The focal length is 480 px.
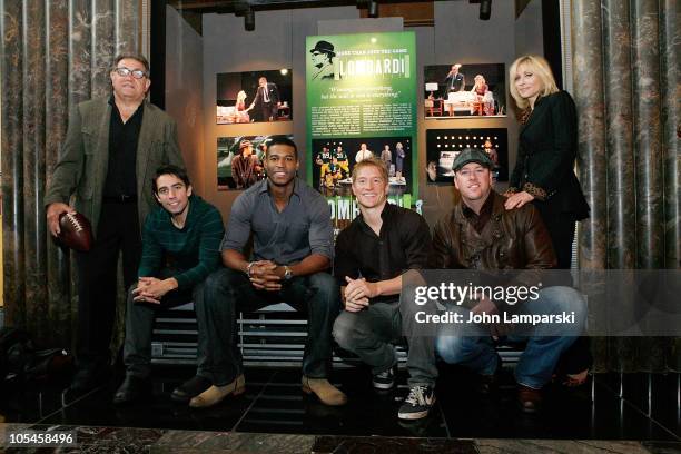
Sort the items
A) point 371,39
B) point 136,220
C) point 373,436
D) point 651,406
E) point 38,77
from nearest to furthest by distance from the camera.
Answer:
point 373,436, point 651,406, point 136,220, point 38,77, point 371,39

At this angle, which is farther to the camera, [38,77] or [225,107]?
[225,107]

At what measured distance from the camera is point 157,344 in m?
3.07

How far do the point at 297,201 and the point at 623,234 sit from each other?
78.1 inches

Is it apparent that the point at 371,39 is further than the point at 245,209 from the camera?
Yes

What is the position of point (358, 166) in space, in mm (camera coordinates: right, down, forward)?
(93, -309, 2420)

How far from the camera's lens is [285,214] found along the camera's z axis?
2.63 meters

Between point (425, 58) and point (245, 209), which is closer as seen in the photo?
point (245, 209)

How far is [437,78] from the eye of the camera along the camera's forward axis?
4.89 m

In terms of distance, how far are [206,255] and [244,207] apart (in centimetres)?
33

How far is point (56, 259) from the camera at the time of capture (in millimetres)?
3256

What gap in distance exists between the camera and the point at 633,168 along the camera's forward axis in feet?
9.50

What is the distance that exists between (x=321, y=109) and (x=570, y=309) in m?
3.03

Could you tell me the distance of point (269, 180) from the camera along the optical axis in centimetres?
267

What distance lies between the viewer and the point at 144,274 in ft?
8.47

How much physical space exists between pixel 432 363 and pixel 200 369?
1.16 metres

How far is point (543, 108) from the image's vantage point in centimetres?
256

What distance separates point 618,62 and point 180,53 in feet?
12.3

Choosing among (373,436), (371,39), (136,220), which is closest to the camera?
(373,436)

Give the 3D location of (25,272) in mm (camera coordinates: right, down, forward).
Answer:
(-2184, 312, 3291)

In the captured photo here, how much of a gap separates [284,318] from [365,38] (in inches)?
109

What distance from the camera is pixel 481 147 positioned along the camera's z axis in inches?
189

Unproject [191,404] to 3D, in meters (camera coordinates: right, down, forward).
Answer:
(-0.69, 0.83, 2.22)
